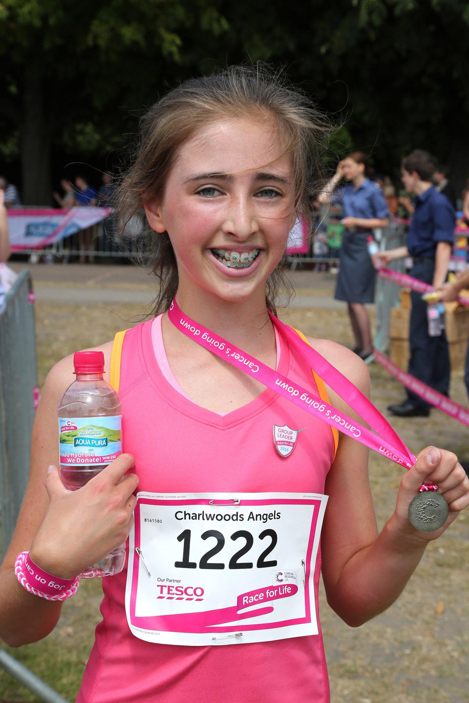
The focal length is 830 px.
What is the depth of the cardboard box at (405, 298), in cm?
925.8
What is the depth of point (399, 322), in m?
9.070
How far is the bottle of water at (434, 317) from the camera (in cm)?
708.2
